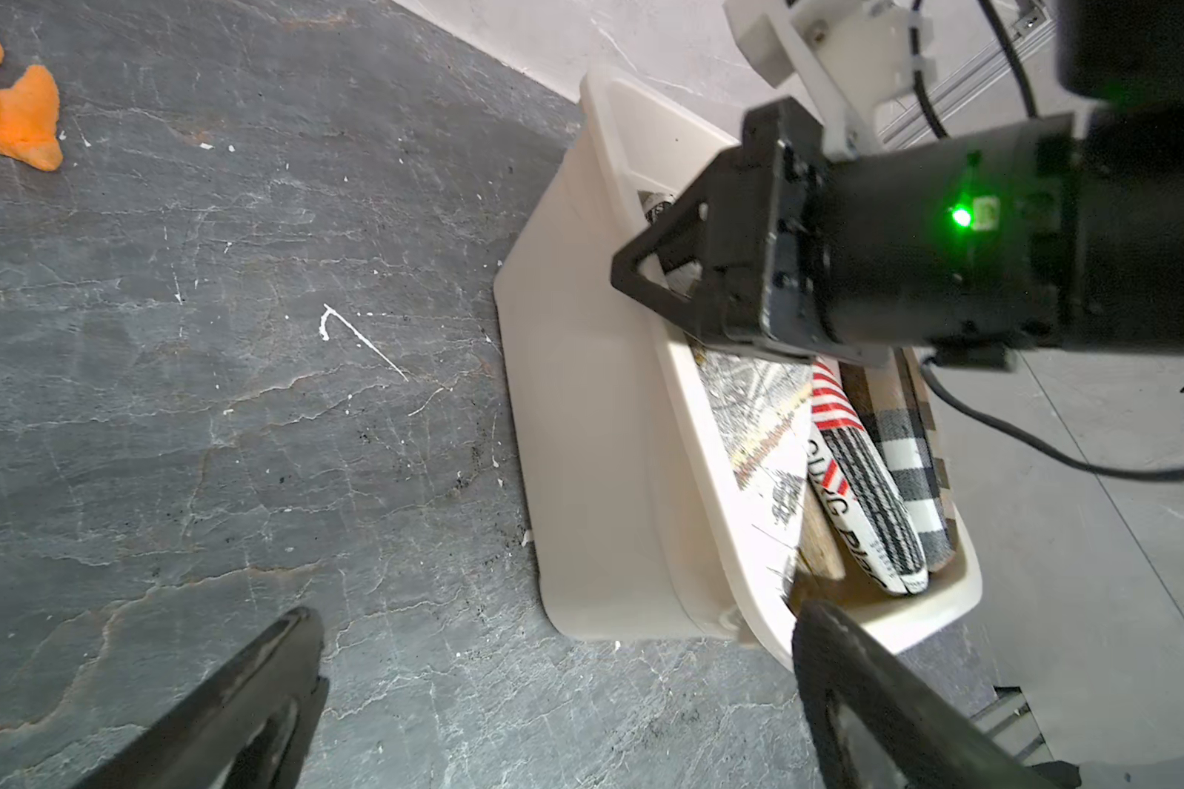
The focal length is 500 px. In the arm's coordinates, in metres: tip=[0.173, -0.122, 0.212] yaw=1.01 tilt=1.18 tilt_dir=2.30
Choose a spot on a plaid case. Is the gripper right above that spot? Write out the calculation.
Plaid case: pixel (910, 458)
Going straight down, the gripper lands at: (323, 702)
Gap right in the image ≈ 0.261 m
Gap up in the image ≈ 0.112 m
Image right, in the arm's axes = (cos(yaw), sin(yaw)) = (cos(1.01), sin(1.01)) = (0.532, 0.847)
Image up, in the arm's axes = (-sin(yaw), cos(yaw)) = (-0.847, 0.532)
Move = gap right × image right + gap up × image up = 0.261 × (0.532, 0.847) + 0.112 × (-0.847, 0.532) = (0.044, 0.281) m
Target = tip + move = (0.173, -0.122) + (0.044, 0.281) = (0.217, 0.159) m
Length of the move = √(0.044² + 0.281²) = 0.284 m
Lined up (within 0.02 m)? 0.284 ≥ 0.02, so no
